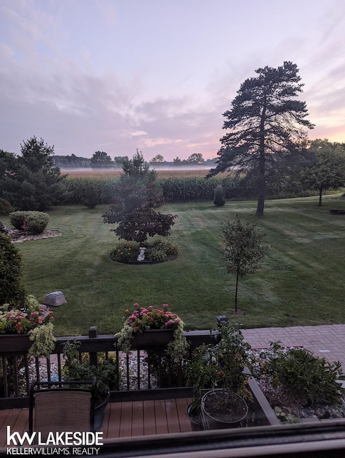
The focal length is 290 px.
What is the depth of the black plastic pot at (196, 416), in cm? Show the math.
Endpoints: (190, 402), (200, 430)
Actual span ≈ 25.9 cm
Span in pixels = √((200 − 190)² + (430 − 402)²) = 30 px
Depth = focal length × actual span / span in pixels = 290 × 25.9 / 30 = 250.4 cm
